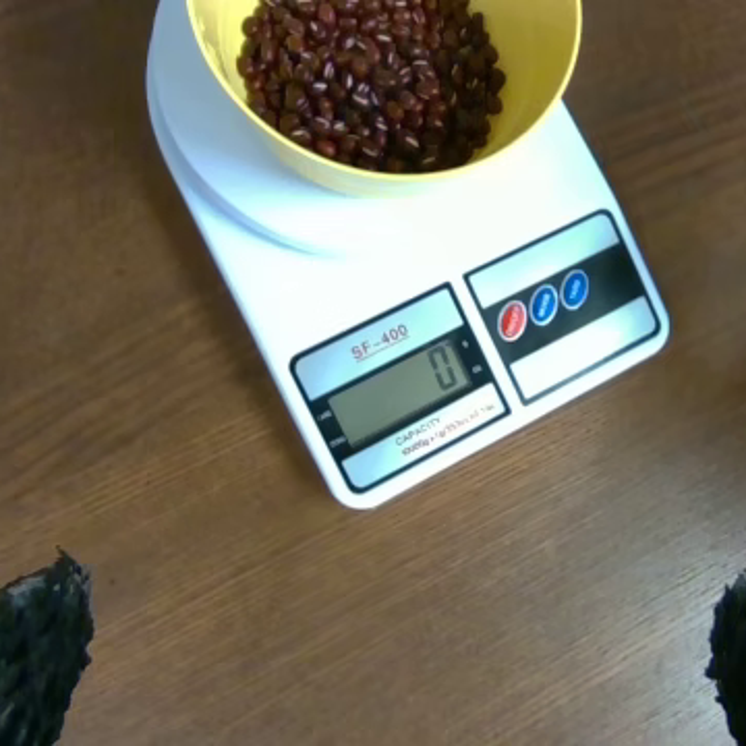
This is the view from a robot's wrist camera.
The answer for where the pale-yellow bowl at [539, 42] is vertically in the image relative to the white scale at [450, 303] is up.
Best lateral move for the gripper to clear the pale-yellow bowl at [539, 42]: left.
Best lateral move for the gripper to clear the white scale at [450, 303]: left.
